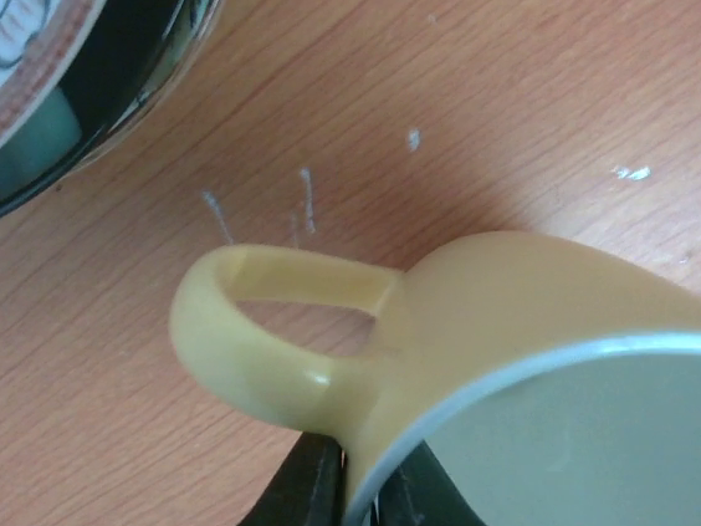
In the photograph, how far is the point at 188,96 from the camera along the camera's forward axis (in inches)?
5.83

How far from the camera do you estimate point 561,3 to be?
13.8 centimetres

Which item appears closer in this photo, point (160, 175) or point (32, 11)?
point (32, 11)

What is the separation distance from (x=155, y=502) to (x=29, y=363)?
7.2cm

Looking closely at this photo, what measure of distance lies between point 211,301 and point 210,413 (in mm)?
110

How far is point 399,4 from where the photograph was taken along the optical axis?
139mm

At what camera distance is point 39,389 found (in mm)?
177

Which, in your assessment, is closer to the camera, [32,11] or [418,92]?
[32,11]

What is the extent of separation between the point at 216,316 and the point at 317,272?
0.041 m

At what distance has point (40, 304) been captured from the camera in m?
0.168

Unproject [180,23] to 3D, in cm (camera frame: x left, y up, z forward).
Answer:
(3.7, 5.2, 10.5)

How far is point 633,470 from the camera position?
4.83 inches

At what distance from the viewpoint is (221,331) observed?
0.079m

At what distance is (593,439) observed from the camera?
0.423ft

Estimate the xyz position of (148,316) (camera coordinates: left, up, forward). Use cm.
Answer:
(7.0, -1.9, 16.8)

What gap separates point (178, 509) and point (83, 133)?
0.496 feet

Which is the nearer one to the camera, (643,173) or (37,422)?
(643,173)

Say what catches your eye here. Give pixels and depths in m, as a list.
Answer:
- handle (256, 341): 0.079 m
